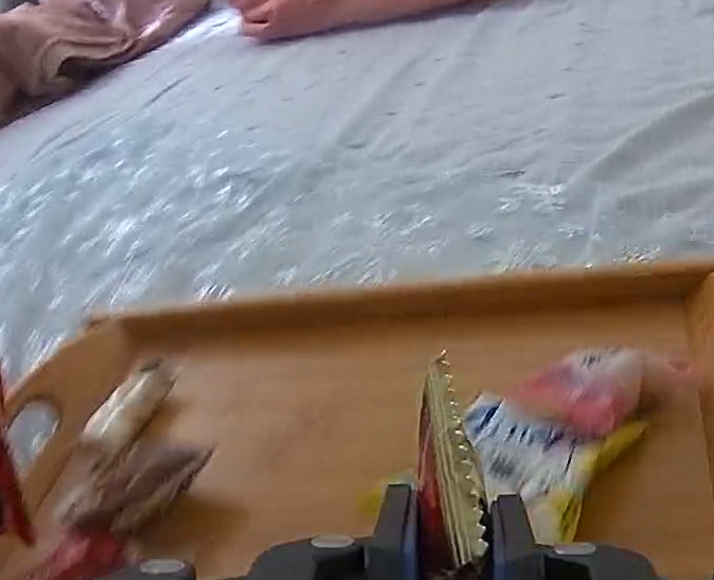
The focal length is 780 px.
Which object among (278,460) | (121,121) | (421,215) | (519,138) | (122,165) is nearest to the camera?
(278,460)

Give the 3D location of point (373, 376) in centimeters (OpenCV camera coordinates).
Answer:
(0.7, 4.0, 36.4)

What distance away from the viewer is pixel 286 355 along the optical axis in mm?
397

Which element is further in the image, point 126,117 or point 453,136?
point 126,117

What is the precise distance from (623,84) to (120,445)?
509mm

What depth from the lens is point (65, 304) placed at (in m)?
0.524

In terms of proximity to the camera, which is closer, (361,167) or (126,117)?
(361,167)

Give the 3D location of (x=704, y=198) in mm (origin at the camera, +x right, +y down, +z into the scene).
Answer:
(206, -56, 438)

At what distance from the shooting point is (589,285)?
36.3cm

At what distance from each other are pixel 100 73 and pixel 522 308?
46.17 inches

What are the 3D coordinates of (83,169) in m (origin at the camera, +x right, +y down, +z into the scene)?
(-0.286, -0.125, 0.784)

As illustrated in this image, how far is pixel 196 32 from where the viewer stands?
4.656 feet

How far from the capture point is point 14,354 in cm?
46.5

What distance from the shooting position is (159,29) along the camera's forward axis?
144.2 cm

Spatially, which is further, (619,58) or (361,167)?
(619,58)

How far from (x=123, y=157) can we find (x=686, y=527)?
69.0 centimetres

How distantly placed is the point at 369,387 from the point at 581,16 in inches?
26.93

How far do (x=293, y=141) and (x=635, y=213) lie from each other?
358 mm

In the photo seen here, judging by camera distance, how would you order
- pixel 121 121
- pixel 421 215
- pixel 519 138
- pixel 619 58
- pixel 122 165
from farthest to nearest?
pixel 121 121 > pixel 122 165 > pixel 619 58 > pixel 519 138 > pixel 421 215

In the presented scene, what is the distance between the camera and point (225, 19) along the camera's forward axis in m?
1.468

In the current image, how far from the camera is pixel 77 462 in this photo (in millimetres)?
368

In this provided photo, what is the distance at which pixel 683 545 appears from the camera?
239 millimetres

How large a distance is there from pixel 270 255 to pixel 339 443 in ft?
0.679
